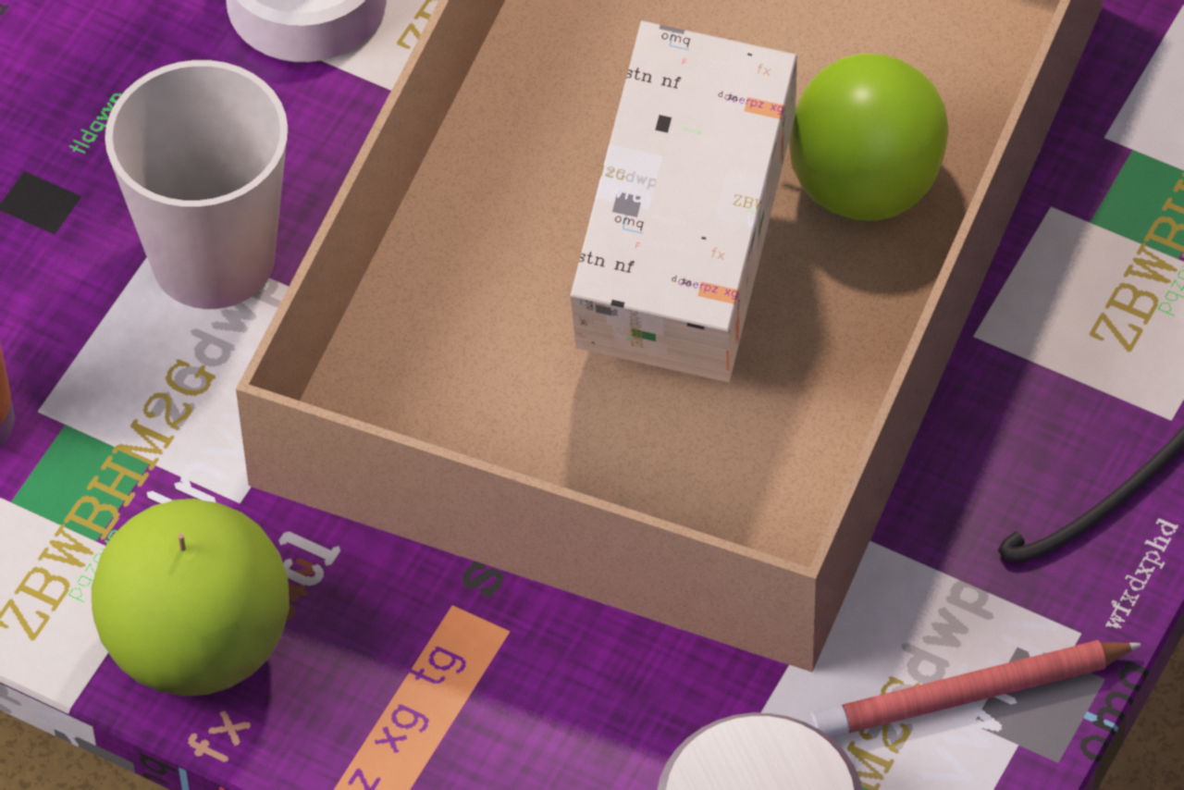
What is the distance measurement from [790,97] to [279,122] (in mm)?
220

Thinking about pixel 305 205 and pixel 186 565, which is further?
pixel 305 205

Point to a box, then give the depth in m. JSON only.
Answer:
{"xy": [684, 201], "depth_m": 2.245}

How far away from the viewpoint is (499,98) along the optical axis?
2.404 metres

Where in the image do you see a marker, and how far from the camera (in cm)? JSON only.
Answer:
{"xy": [968, 687], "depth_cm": 221.8}

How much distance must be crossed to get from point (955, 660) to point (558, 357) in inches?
8.99

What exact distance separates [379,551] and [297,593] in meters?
0.040

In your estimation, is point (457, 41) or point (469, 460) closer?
point (469, 460)

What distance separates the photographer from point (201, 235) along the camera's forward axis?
7.495 ft

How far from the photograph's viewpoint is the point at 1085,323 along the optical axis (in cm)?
233.4

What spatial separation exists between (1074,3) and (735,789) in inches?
16.26

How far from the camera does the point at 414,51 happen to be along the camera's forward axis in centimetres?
232.9

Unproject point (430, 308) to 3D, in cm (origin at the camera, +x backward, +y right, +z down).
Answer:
(-234.1, -7.1, -3.8)

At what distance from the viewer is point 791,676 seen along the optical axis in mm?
2236

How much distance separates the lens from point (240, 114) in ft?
7.610

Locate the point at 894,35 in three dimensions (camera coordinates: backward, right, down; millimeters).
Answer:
(-2420, 138, -164)

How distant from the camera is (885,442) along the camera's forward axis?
2235mm

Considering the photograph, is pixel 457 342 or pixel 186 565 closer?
pixel 186 565

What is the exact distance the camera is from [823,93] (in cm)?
231.8
